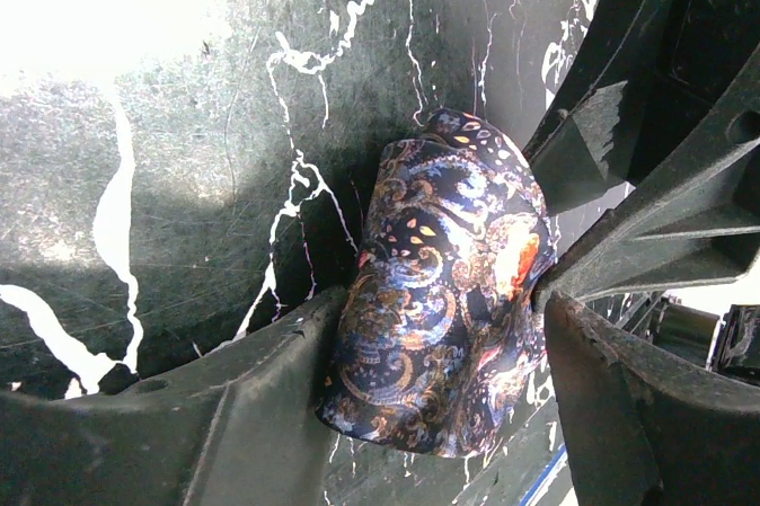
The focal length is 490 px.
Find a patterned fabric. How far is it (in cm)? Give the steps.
Location: (439, 343)
Opposite edges: (412, 451), (494, 129)
Size in the image = √((494 − 412)² + (451 − 129)²) = 332 px
Actual size ≈ 8.5 cm
Depth = focal length × actual size ÷ size in the image = 490 × 8.5 ÷ 332 = 12.5 cm
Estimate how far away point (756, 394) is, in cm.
6.9
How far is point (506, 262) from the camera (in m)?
0.13
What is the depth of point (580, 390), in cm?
10.7
